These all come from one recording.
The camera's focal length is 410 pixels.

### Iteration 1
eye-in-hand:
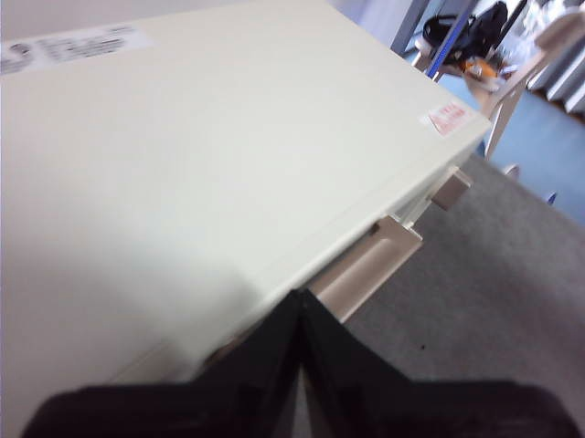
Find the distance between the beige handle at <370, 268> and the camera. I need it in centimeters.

About 21.9cm

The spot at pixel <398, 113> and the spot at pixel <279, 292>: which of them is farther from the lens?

The spot at pixel <398, 113>

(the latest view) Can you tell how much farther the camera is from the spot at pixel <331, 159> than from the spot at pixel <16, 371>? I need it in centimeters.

About 11.0cm


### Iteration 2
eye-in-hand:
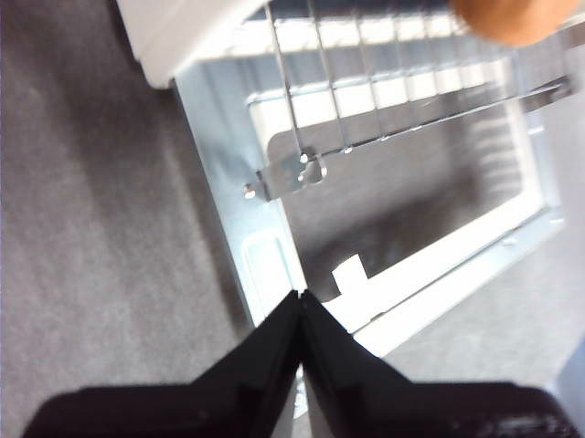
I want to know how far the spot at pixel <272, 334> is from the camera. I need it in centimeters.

About 9.9cm

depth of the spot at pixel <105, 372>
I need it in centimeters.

About 18.6cm

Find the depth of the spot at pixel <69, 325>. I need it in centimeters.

About 17.8cm


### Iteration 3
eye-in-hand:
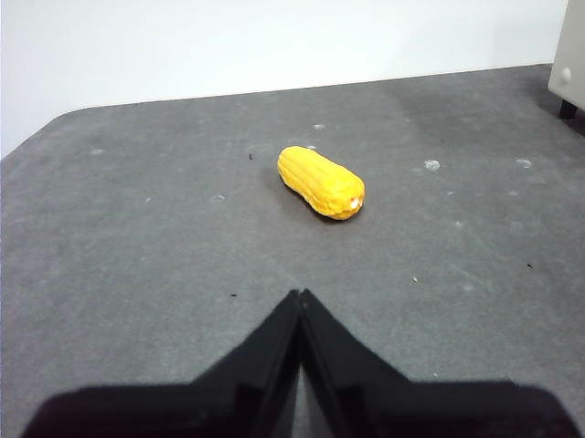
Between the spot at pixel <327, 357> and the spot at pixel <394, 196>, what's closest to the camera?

The spot at pixel <327, 357>

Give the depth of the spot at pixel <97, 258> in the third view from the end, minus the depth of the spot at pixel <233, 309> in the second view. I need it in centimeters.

-5.5cm

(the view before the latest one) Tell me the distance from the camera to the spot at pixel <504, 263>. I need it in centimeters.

About 28.9cm

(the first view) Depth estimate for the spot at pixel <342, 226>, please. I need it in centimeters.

About 21.3cm

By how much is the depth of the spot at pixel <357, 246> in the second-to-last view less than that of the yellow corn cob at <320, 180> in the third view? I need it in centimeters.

9.2cm

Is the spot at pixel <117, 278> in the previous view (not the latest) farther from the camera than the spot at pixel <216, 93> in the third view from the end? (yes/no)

No

